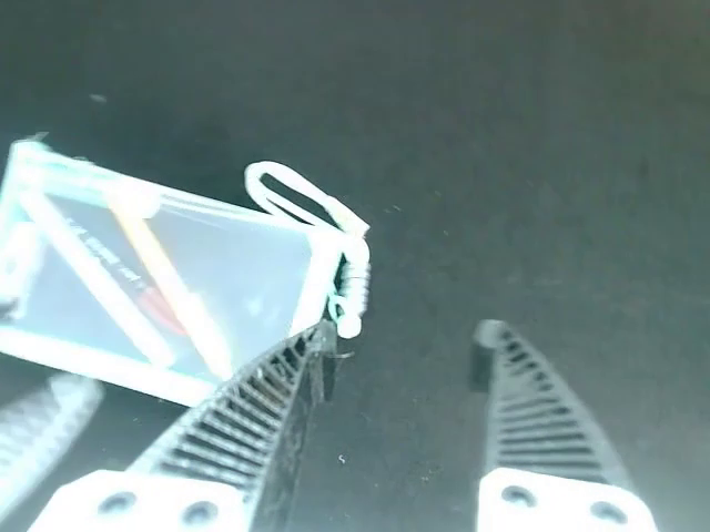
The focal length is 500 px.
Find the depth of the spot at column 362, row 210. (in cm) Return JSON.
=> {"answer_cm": 34.2}
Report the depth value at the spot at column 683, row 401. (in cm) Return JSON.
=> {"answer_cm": 31.8}
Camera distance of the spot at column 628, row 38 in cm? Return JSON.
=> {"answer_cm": 36.7}
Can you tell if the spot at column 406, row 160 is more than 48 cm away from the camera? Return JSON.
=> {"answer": false}
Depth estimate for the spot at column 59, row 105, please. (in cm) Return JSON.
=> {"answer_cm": 35.5}
